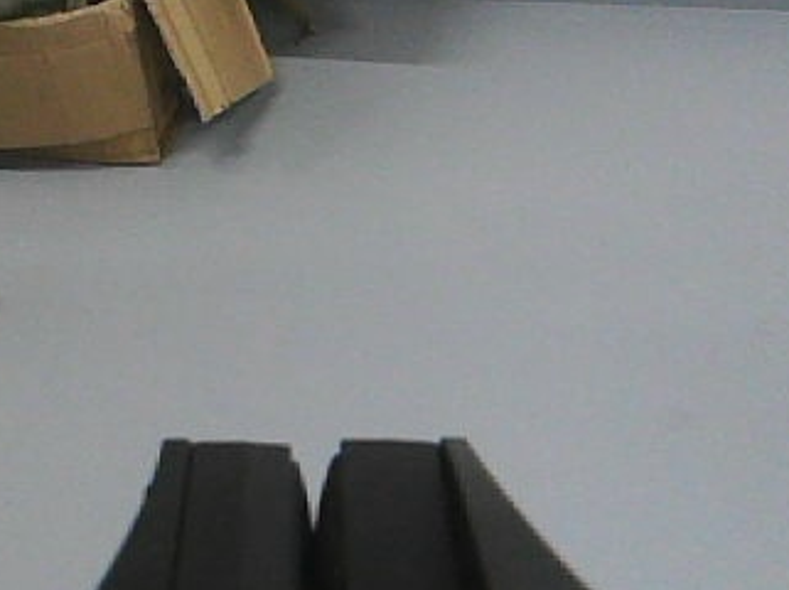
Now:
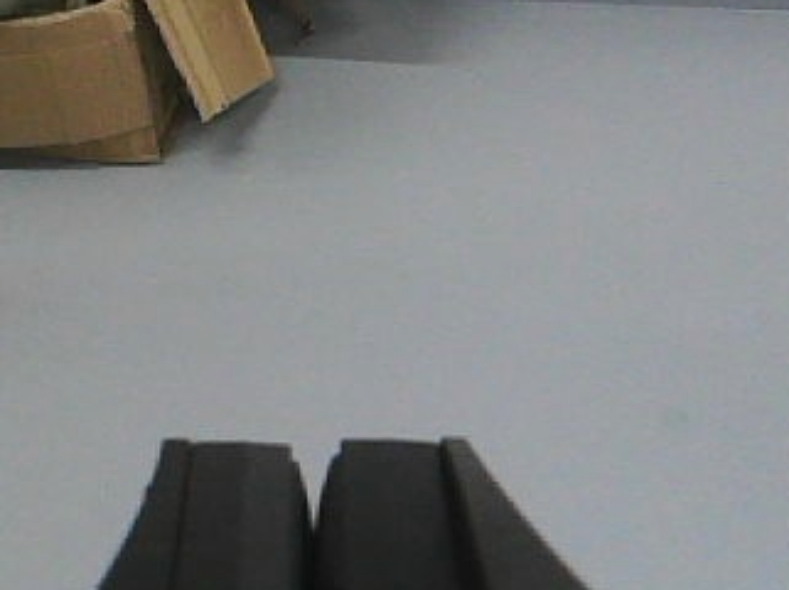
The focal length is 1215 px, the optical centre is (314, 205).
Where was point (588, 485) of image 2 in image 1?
[589, 485]
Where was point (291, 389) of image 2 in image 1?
[291, 389]
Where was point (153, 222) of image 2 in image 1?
[153, 222]
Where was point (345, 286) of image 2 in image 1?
[345, 286]
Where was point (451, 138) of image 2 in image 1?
[451, 139]
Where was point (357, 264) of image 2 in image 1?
[358, 264]
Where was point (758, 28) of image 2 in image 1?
[758, 28]
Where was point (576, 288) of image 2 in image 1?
[577, 288]
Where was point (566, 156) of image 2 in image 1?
[567, 156]
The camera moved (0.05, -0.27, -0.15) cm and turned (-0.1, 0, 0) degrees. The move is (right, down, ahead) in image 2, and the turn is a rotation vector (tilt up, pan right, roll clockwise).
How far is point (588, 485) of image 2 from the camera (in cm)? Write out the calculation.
In image 1: (589, 485)
Lens distortion: small
Corrected for the turn = (589, 485) rotated by (0.1, 0, 0) degrees = (589, 483)
Shift in y = 483 − 485 = -2 px, too small to triangulate
Depth by eye ≈ 126.9 cm
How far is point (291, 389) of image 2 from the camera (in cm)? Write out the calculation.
In image 1: (291, 389)
Lens distortion: small
Corrected for the turn = (291, 389) rotated by (0.1, 0, 0) degrees = (291, 387)
Shift in y = 387 − 389 = -2 px, too small to triangulate
Depth by eye ≈ 138.6 cm
